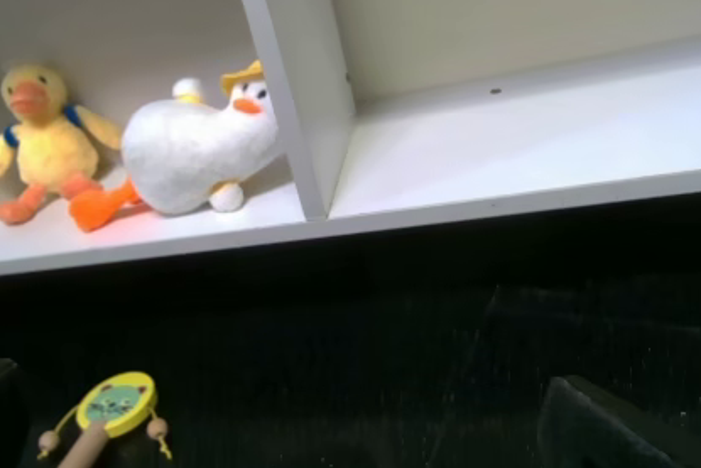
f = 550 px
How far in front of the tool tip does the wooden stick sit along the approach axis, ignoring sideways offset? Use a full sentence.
The wooden stick lies ahead of the gripper tips, along the gripper axis, by 12.2 cm.
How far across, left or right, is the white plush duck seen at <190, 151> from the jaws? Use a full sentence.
The left/right gap between the gripper fingers and the white plush duck seen at <190, 151> measures 7.2 cm left.
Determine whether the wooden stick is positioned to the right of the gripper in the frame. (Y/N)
N
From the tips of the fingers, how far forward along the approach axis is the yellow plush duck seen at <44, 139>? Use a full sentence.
Moving straight along its axis, the tool tip reaches the level of the yellow plush duck seen at <44, 139> after 27.6 cm.
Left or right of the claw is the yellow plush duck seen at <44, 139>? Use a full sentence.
Compared with the jaws, the yellow plush duck seen at <44, 139> is off to the left.
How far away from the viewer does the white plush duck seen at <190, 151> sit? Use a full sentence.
Relative to the camera, the white plush duck seen at <190, 151> sits at a depth of 30.9 cm.
